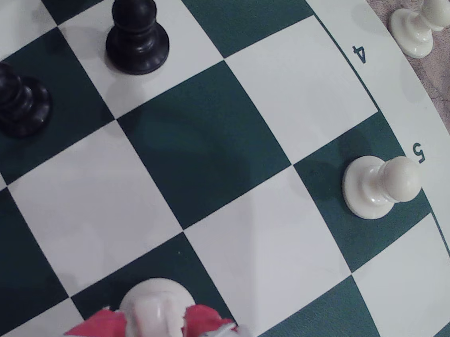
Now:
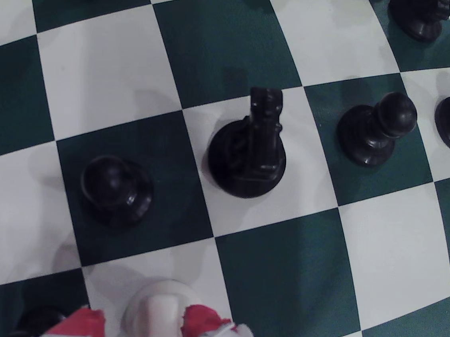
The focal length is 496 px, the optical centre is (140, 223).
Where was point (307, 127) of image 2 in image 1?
out of view
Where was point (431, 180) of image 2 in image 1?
[112, 119]
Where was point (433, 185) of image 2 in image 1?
[117, 122]
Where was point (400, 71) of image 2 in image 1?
[58, 24]
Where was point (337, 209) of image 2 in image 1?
[8, 188]
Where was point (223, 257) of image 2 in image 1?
out of view
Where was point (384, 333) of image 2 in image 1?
[100, 293]
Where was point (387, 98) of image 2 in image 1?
out of view
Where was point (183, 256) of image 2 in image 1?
out of view
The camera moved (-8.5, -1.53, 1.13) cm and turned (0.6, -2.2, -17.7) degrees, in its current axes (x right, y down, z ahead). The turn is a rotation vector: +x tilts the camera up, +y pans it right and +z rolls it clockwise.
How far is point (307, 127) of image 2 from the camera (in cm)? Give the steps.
Match in image 1: out of view, so can't triangulate
Estimated depth ≈ 13.3 cm
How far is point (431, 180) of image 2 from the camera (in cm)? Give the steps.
Match in image 1: (112, 119)
Lens distortion: too large to triangulate
Estimated depth ≈ 12.9 cm
